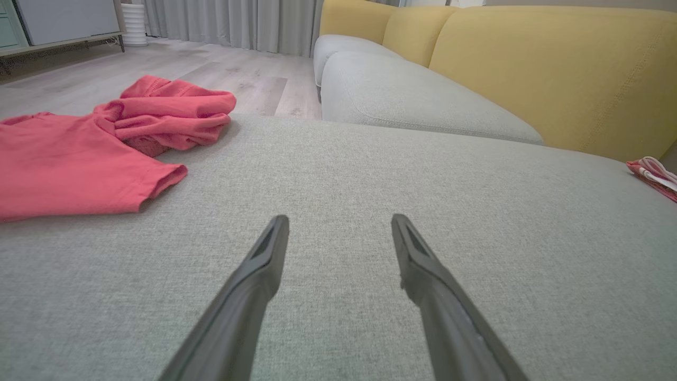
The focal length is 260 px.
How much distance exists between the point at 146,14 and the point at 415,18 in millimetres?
3137

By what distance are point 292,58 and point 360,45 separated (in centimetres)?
161.9

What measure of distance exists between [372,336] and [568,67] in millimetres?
941

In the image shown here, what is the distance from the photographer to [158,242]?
168mm

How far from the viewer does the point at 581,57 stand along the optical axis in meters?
0.65

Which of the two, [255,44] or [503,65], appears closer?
[503,65]

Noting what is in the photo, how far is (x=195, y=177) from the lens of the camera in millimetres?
226

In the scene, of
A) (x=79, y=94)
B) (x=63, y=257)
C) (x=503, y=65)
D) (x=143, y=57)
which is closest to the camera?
(x=63, y=257)

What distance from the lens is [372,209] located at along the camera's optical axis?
0.22m

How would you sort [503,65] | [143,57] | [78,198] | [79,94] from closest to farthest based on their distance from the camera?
[78,198] < [503,65] < [79,94] < [143,57]

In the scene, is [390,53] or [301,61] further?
[301,61]

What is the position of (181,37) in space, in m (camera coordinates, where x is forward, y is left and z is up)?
(3.066, 1.924, 2.025)

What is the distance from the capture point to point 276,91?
182.5 centimetres

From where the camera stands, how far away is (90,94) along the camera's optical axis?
1.32 meters

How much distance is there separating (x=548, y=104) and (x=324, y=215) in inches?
34.41

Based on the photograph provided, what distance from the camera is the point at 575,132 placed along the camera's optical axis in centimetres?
66.5

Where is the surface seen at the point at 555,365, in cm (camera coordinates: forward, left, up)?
(14.4, -12.7, -9.6)

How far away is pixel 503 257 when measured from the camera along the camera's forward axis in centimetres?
20.0

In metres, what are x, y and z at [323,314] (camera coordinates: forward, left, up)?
(0.148, 0.009, -0.064)

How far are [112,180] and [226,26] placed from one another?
3.75 m

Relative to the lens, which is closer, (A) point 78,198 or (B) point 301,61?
(A) point 78,198

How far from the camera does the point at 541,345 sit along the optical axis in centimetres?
15.2

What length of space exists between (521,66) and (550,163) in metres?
0.69
